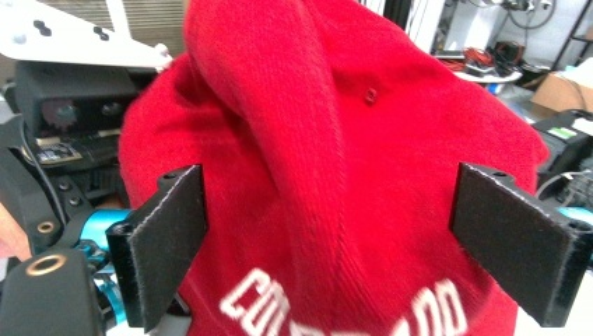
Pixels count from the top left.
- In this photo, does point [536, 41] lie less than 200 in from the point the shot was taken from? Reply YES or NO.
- YES
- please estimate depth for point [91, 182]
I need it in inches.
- 6.9 in
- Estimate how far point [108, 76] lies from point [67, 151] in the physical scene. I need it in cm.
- 4.7 cm
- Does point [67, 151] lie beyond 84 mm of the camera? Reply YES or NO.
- YES
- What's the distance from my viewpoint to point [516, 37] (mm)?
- 2842 mm
